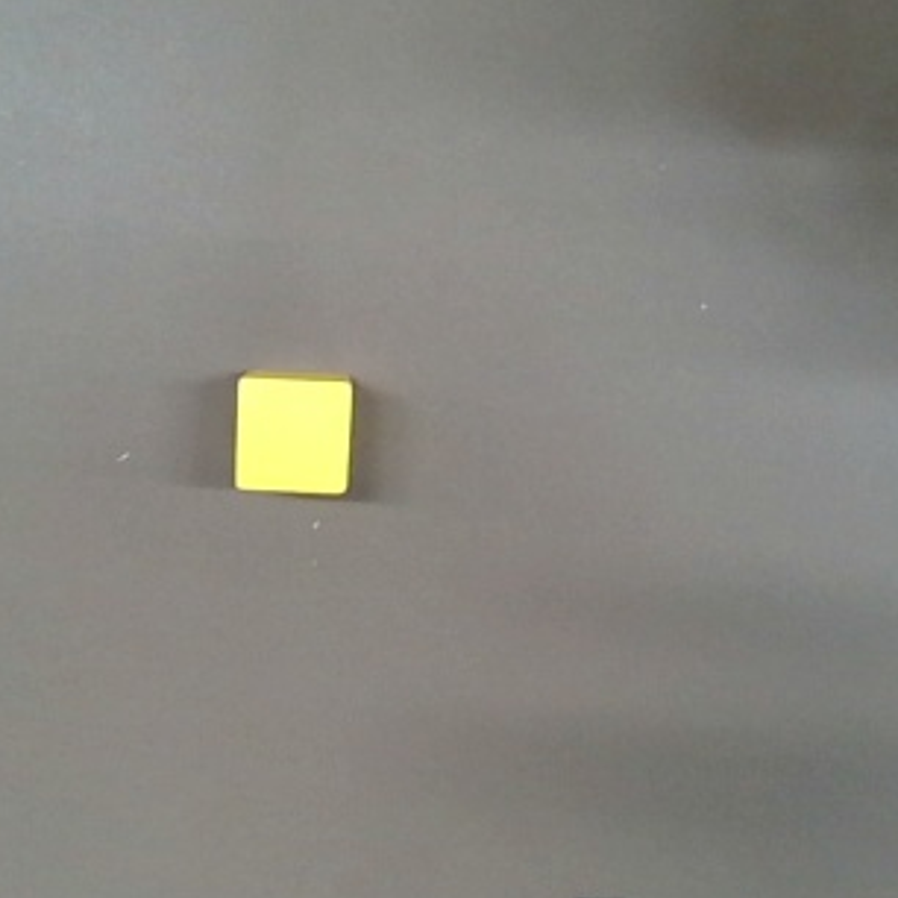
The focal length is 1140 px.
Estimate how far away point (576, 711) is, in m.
0.577
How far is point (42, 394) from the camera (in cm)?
55.2
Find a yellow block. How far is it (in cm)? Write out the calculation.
Position in the image: (294, 415)
Edge pixels: (291, 490), (297, 373)
Apparent size = √((297 − 291)² + (490 − 373)²) = 117 px
Actual size ≈ 5.2 cm
Depth = focal length × actual size ÷ apparent size = 1140 × 5.2 ÷ 117 = 50.7 cm
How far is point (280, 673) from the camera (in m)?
0.577
